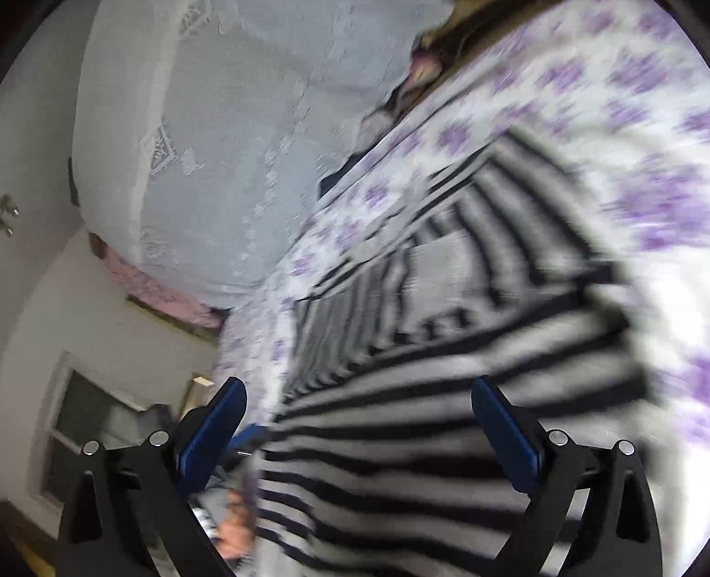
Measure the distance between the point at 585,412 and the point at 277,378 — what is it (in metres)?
0.447

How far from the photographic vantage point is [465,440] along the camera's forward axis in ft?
0.414

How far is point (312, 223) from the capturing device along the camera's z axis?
67.0cm

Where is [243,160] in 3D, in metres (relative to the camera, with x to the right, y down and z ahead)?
(-0.306, -0.354, 0.672)

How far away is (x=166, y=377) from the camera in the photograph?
1.505m

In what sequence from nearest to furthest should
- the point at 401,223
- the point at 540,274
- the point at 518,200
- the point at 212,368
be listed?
1. the point at 540,274
2. the point at 518,200
3. the point at 401,223
4. the point at 212,368

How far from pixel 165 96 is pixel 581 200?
904 millimetres

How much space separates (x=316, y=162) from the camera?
667 millimetres

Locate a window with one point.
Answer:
(84,427)

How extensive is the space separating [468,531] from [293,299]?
20.06 inches

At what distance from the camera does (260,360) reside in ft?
1.880

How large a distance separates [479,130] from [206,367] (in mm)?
1988

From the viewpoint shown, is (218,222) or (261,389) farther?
(218,222)

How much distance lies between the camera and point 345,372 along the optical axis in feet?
0.876

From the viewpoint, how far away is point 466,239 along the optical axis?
203 mm

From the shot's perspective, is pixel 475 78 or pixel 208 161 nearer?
pixel 475 78

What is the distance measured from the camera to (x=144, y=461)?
5.0 cm

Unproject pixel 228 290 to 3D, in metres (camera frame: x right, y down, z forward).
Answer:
(-0.534, 0.006, 1.107)
